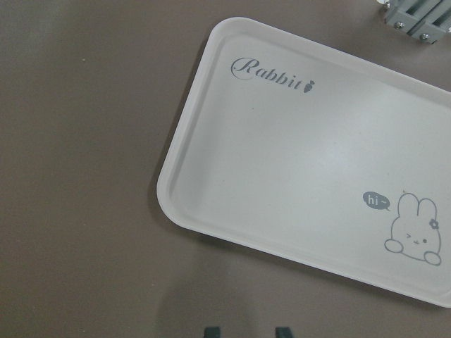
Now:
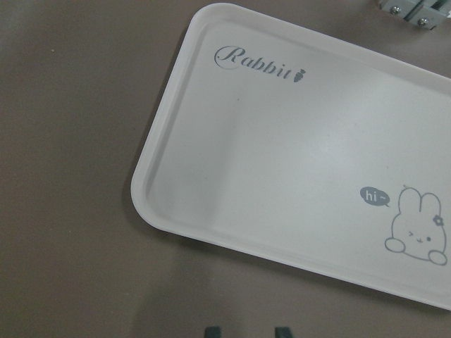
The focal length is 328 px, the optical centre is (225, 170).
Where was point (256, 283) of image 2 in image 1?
[268, 277]
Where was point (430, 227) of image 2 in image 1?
[427, 230]
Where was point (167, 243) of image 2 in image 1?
[188, 240]
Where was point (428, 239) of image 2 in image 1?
[424, 241]
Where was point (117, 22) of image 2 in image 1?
[141, 33]
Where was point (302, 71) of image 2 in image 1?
[312, 82]
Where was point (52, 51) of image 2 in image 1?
[82, 59]
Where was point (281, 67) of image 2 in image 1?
[292, 79]
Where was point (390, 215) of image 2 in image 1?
[390, 218]
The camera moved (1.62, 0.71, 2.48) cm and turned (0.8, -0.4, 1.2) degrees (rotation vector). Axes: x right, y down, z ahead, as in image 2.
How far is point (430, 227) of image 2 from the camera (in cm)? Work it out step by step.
Match in image 1: (427, 230)
Lens distortion: small
Without the rotation = (427, 230) rotated by (-0.8, 0.4, -1.2) degrees = (432, 231)
Disparity in y = 231 - 227 = 4 px, too small to triangulate
Depth by eye ≈ 29.3 cm
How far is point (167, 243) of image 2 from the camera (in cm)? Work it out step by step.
Match in image 1: (188, 240)
Lens distortion: small
Without the rotation = (188, 240) rotated by (-0.8, 0.4, -1.2) degrees = (192, 245)
Disparity in x = 192 - 167 = 25 px
Pixels from centre = 192 - 225 = -33 px
Depth = (focal length × move right - pixels from centre × move ahead) / disparity = (328 × 1.62 - (-33) × 2.48) / 25 = (531.36 - (-81.84)) / 25 = 613.2 / 25 = 24.5 cm
